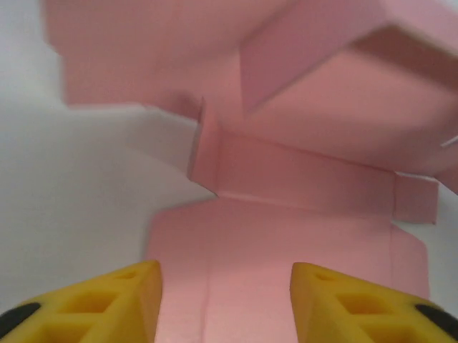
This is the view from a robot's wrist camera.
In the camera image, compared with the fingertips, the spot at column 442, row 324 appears lower.
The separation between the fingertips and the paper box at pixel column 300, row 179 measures 113 mm.
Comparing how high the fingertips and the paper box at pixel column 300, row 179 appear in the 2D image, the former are lower.
